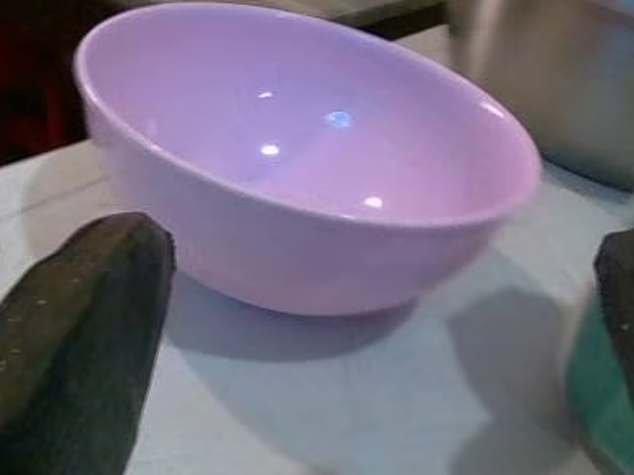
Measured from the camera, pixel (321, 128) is 264 mm away.
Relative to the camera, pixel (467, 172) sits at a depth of 235 mm.
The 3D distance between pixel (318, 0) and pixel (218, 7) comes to 280 mm.
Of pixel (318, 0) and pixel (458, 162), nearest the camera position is pixel (458, 162).
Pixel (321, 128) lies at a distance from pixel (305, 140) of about 8 mm.
